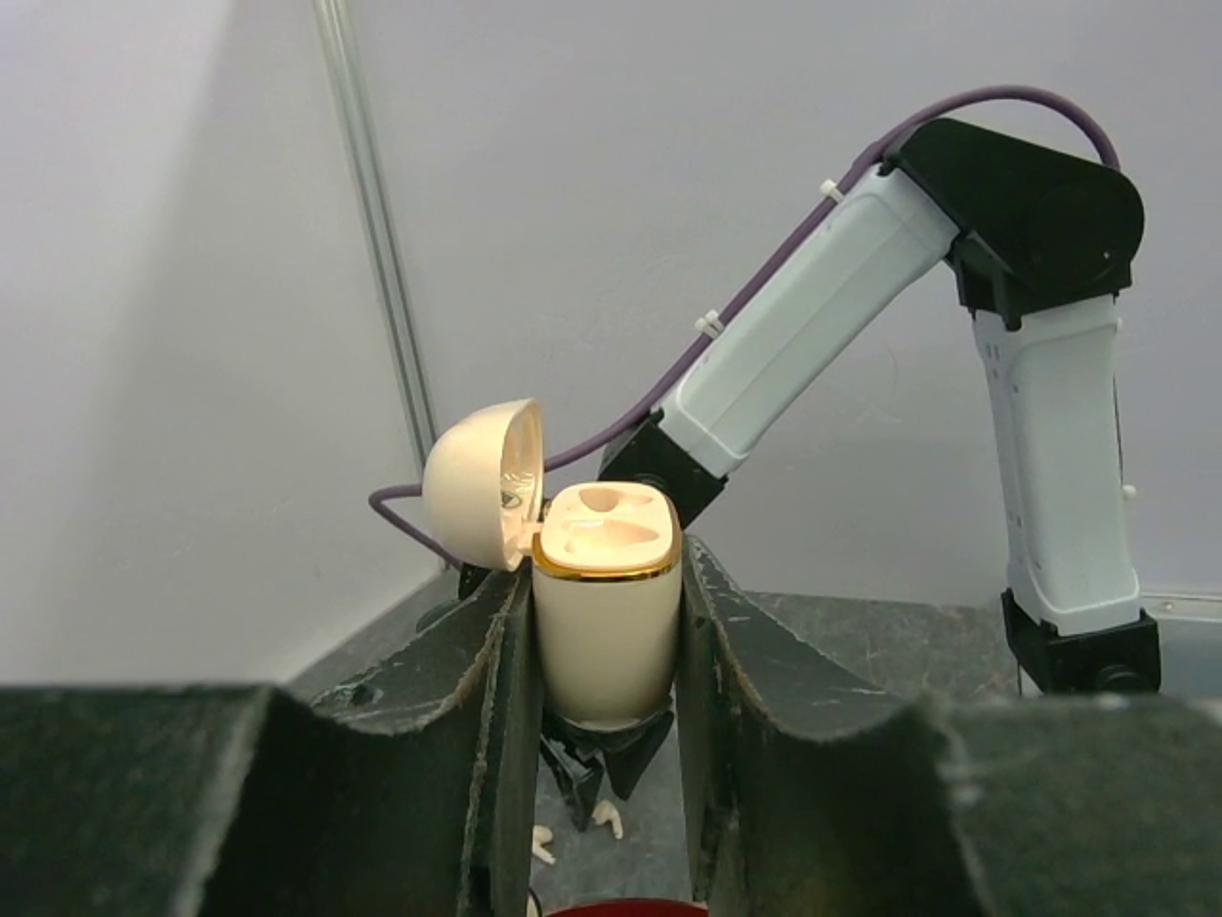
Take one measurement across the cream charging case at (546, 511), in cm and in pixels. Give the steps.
Physical size ≈ 5.0 cm
Edge pixels: (477, 412), (669, 686)
Apparent size = √((669 − 477)² + (686 − 412)²) = 335 px
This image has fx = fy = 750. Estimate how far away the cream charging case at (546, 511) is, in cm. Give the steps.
Depth = focal length × physical size ÷ apparent size = 750 × 5.0 ÷ 335 = 11.2 cm
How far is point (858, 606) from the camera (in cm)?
78.7
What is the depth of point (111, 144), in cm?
66.6
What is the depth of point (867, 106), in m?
0.694
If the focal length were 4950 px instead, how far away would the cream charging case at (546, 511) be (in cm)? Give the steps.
Depth = focal length × physical size ÷ apparent size = 4950 × 5.0 ÷ 335 = 73.9 cm
